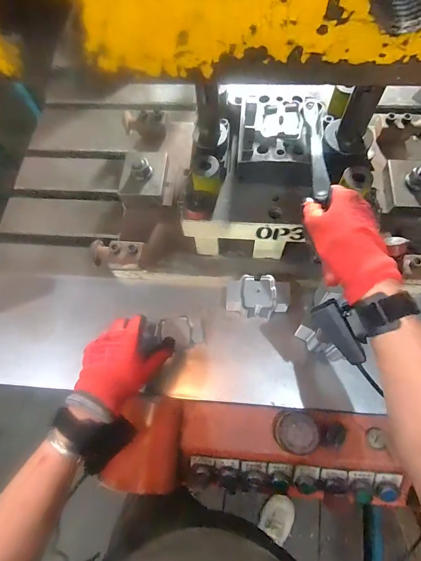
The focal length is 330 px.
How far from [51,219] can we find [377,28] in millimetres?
658

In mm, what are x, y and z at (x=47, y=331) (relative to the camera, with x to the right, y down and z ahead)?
(-281, 88, 569)

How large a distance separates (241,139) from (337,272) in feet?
0.858

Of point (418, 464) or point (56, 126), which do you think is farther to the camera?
point (56, 126)

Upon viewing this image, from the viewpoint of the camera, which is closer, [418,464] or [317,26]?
[317,26]

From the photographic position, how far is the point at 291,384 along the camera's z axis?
20.62 inches

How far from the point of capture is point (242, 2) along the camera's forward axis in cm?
12.7

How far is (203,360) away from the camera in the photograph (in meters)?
0.547

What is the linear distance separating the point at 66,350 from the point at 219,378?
0.876 ft

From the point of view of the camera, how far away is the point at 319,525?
44.68 inches

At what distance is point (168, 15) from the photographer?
13.3 cm

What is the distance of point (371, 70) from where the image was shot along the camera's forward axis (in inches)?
5.86

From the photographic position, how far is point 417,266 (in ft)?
1.703

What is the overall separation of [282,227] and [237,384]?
259 mm

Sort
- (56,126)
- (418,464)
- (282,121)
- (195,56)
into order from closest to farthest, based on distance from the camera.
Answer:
(195,56) < (418,464) < (282,121) < (56,126)

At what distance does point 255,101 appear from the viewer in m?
0.502

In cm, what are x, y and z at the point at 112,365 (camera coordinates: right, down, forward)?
(-12.5, 10.9, 41.9)

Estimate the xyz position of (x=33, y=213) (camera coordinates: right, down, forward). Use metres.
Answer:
(-0.347, -0.131, 0.644)

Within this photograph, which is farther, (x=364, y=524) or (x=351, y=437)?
(x=364, y=524)

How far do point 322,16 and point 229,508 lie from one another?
1314mm

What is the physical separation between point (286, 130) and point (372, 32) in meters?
0.361

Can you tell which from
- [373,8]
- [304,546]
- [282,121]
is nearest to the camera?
[373,8]

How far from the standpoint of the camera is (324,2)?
0.126m
